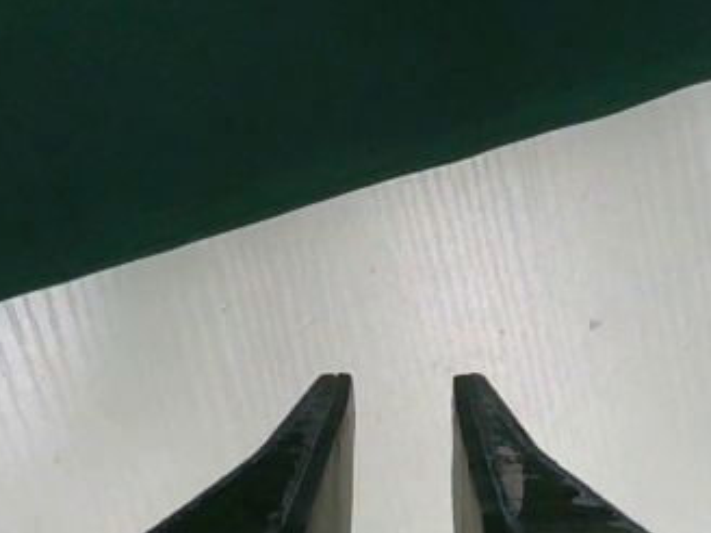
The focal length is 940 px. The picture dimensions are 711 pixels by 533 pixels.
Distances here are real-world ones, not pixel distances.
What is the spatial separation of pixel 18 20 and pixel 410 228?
104 millimetres

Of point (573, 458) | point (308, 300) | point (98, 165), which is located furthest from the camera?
point (573, 458)

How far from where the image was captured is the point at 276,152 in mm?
225

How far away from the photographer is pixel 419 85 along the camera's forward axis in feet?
0.745

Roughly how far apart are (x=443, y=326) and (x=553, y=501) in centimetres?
16.2

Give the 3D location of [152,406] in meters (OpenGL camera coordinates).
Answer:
(-0.051, -0.036, -0.243)

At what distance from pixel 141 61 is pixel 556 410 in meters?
0.146

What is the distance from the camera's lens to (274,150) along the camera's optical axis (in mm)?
225

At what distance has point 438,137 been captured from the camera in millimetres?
231

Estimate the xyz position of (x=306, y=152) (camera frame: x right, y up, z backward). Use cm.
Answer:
(-1.1, 2.7, -22.6)

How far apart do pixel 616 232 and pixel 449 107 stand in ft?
0.205

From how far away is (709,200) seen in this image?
257mm

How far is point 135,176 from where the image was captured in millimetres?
220

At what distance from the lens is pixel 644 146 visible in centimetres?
25.0

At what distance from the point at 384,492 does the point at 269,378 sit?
4.8 centimetres

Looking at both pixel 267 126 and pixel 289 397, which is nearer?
pixel 267 126

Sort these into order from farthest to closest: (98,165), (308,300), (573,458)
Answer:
(573,458), (308,300), (98,165)

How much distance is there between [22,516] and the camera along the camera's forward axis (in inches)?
9.58

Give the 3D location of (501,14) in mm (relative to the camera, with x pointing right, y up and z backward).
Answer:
(36, 61, -226)

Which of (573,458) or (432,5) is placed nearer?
(432,5)

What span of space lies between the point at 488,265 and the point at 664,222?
5.2cm

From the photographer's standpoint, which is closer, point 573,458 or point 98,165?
point 98,165

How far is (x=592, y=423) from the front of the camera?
26.8 cm
